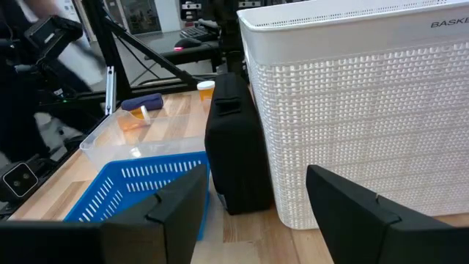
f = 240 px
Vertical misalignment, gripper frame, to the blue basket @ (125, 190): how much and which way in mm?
147 mm down
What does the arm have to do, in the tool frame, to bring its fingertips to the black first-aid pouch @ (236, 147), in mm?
10 mm to the left, 47 mm down and 133 mm forward
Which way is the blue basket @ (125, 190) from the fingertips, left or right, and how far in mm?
173 mm to the left
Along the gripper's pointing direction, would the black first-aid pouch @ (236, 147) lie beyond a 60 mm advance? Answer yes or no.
yes
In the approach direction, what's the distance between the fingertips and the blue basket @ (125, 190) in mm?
around 202 mm
